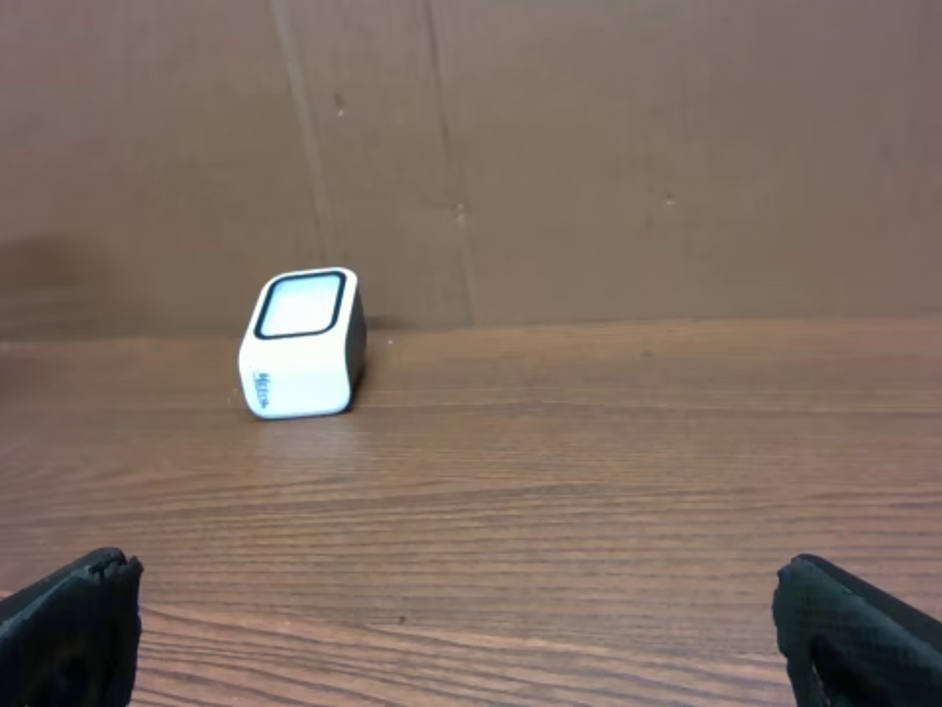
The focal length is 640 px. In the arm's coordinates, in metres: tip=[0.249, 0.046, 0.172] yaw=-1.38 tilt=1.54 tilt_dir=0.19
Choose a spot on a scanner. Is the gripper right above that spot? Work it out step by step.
Scanner: pixel (303, 344)
Spot straight below the gripper: below the picture
Error right in the picture ≈ -0.155 m
Error up in the picture ≈ 0.388 m
Picture right, in the arm's axes = (cos(yaw), sin(yaw)) = (cos(-1.38), sin(-1.38)) = (0.190, -0.982)
Picture up, in the arm's axes = (-sin(yaw), cos(yaw)) = (0.982, 0.190)
Move = error right × picture right + error up × picture up = -0.155 × (0.190, -0.982) + 0.388 × (0.982, 0.190) = (0.352, 0.226) m
New position = tip + move = (0.249, 0.046) + (0.352, 0.226) = (0.601, 0.272) m
Distance to move = √(0.352² + 0.226²) = 0.418 m
Lined up (within 0.02 m)? 0.418 ≥ 0.02, so no
